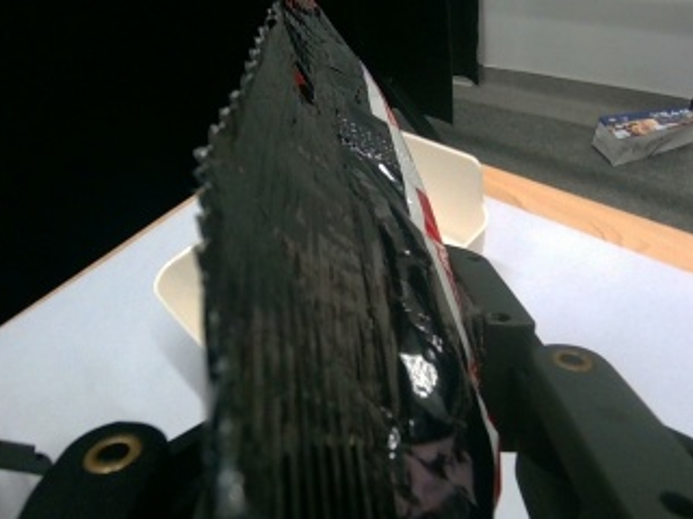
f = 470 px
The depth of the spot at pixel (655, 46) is 1388 mm.
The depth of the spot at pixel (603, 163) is 1425 mm.
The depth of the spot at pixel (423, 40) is 1375 mm.
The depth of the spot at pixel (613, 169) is 1396 mm.
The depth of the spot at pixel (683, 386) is 295 mm.
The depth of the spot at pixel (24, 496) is 351 mm.
